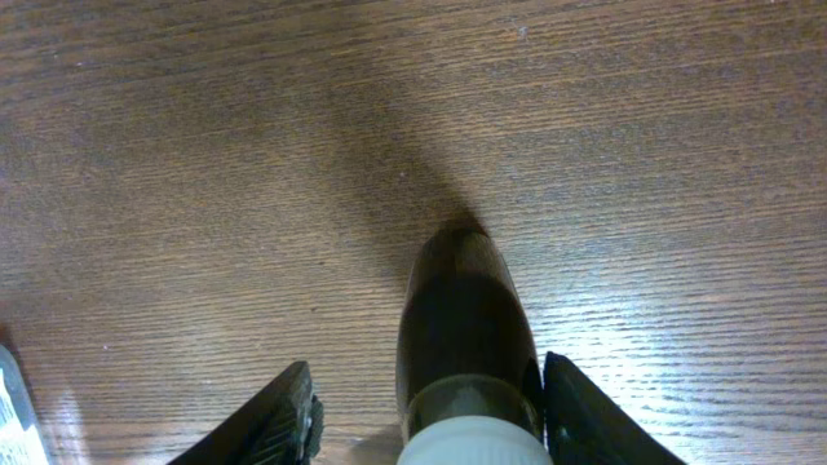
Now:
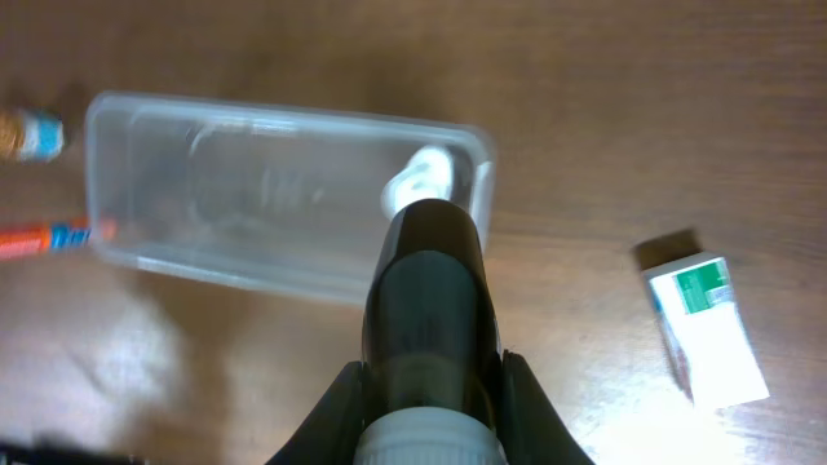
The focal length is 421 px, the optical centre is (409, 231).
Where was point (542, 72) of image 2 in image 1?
[59, 154]
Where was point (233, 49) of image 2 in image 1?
out of view
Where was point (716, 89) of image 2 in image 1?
[408, 135]
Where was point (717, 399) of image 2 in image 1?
out of view
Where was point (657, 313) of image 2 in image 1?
out of view
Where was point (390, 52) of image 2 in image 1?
out of view
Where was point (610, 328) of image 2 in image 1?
out of view
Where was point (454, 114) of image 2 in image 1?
out of view
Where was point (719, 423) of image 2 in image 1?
out of view
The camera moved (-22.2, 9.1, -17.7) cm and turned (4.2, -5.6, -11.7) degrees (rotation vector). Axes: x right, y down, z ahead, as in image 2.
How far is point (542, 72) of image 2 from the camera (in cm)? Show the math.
In image 1: (59, 154)
Lens distortion: small
Without the rotation = (59, 154) rotated by (-4.2, 5.6, 11.7) degrees = (145, 130)
Disparity in x = 145 - 542 = -397 px
Pixels from centre = 145 - 409 = -264 px
Depth = (focal length * move right - pixels from centre * move ahead) / disparity = (421 * (-22.2) - (-264) * (-17.7)) / (-397) = (-9346.2 - 4672.8) / (-397) = -14019 / (-397) = 35.3 cm
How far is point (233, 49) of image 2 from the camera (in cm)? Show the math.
In image 1: out of view, so can't triangulate
Depth by eye: about 40.5 cm
